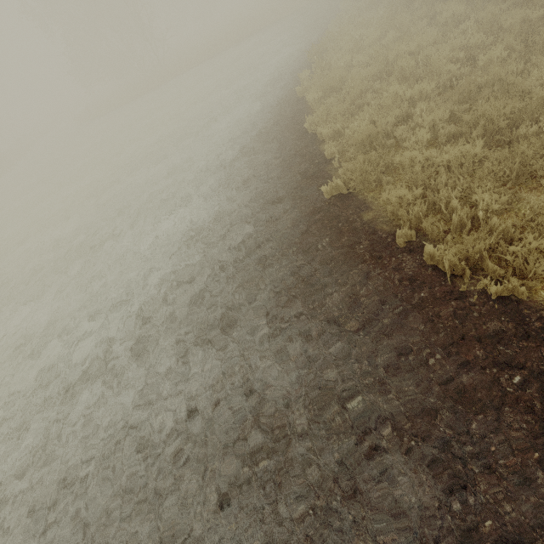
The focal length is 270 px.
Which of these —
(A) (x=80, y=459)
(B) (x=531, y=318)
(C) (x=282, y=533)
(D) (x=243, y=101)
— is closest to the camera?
(C) (x=282, y=533)

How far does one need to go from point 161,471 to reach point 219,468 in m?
0.89

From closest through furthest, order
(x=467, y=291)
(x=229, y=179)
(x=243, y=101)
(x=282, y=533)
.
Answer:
(x=282, y=533)
(x=467, y=291)
(x=229, y=179)
(x=243, y=101)

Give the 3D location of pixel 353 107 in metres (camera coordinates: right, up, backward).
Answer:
(2.18, 4.42, -7.31)

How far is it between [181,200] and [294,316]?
6.19 m

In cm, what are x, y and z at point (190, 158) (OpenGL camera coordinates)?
(-319, 446, -1070)

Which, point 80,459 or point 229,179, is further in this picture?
point 229,179

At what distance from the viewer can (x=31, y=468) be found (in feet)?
14.5

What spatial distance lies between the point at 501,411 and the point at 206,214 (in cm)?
683

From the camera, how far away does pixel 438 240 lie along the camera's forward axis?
399 cm

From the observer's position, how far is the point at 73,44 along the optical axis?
32.1m

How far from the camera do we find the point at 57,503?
152 inches

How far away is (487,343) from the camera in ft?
9.76

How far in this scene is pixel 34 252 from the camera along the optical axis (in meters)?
11.3

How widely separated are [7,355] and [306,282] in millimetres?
7982

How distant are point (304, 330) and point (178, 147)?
11564mm

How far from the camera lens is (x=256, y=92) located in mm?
12750

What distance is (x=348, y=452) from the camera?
9.50 feet

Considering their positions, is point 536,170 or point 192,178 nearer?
point 536,170

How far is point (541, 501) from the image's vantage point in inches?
86.0

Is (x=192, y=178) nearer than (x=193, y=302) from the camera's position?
No

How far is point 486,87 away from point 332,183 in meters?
3.54

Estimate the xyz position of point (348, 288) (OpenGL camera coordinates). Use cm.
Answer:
(115, -25, -412)
